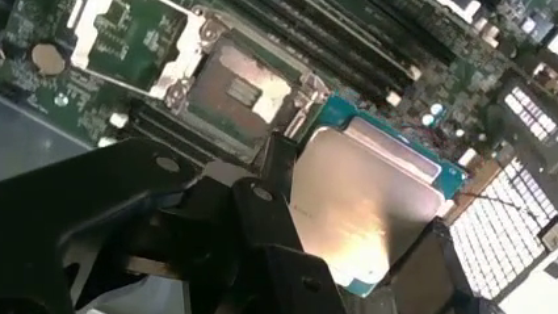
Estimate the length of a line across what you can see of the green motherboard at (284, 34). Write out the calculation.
True size ≈ 34.4 cm
Edges: (4, 34), (546, 34)
Size in the image = 546 − 4 = 542 px
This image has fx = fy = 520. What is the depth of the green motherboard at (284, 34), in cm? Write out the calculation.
Distance from the camera = focal length × true size / size in the image = 520 × 34.4 / 542 = 33.0 cm
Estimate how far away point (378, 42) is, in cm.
32.5
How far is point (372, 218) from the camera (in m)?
0.146
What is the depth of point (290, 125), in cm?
35.6
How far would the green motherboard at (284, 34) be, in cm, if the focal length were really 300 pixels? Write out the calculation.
Distance from the camera = focal length × true size / size in the image = 300 × 34.4 / 542 = 19.0 cm
